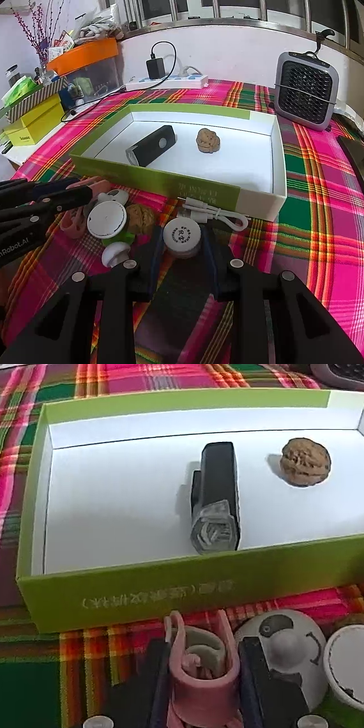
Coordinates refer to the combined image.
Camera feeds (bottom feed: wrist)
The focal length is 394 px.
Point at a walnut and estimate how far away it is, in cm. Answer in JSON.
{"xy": [305, 460], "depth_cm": 21.8}
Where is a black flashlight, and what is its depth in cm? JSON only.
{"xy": [218, 492], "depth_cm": 18.2}
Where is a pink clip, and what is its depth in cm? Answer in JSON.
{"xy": [202, 691], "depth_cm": 10.6}
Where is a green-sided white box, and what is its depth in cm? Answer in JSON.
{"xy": [234, 592], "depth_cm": 16.1}
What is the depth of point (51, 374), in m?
0.35
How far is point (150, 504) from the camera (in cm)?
21.4
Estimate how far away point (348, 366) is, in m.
0.34
